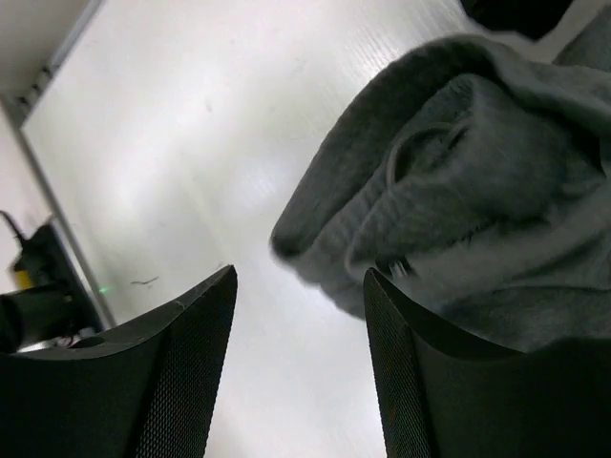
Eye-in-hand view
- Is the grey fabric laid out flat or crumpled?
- The grey fabric is crumpled, with visible folds.
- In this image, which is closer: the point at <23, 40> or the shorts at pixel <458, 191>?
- the shorts at pixel <458, 191>
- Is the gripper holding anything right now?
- No, the gripper's jaws are open and nothing is held between them.
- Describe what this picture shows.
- A blurry view past two black gripper fingers shows a bunched-up grey cloth item on a white surface, with some dark objects beyond the surface's edge on the left.
